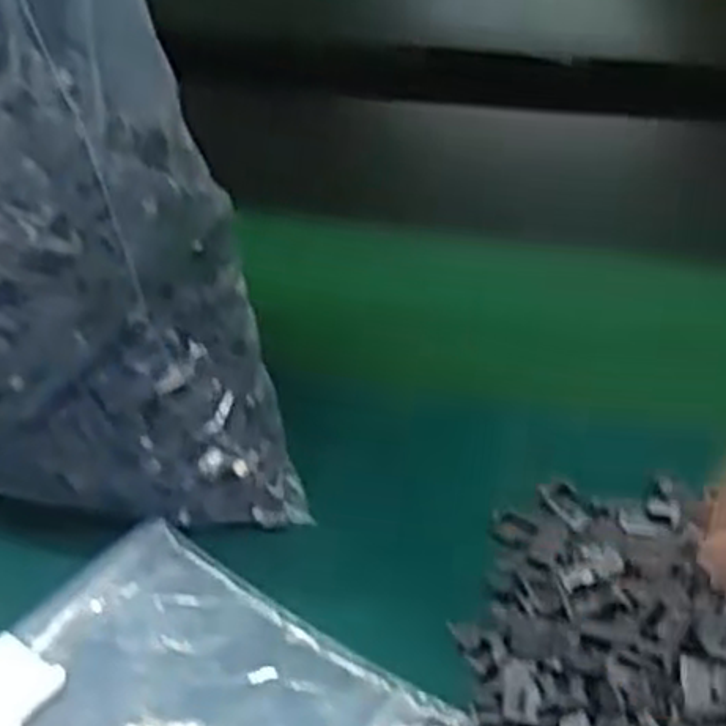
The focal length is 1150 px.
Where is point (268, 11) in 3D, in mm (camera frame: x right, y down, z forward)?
(-80, -292, 1032)

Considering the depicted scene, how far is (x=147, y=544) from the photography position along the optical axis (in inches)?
18.10

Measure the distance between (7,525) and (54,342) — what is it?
0.195 m

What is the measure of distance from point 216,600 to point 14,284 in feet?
0.468

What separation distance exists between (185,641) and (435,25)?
749mm

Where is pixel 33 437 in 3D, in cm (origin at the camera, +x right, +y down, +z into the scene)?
(-12.6, 3.0, 44.4)

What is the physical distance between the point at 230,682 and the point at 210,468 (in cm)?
9.0

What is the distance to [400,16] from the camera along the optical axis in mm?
1049

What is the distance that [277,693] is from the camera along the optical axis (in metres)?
0.405

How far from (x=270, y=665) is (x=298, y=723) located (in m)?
0.025

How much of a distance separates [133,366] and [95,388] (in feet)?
0.054

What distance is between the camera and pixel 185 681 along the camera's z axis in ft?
1.369

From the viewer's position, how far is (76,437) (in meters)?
0.445

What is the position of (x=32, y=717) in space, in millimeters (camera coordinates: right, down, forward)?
(-120, 129, 405)

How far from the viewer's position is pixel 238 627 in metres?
0.431

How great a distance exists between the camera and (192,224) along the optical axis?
44.8cm

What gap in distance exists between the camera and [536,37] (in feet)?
3.442

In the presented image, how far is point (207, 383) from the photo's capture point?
1.503ft
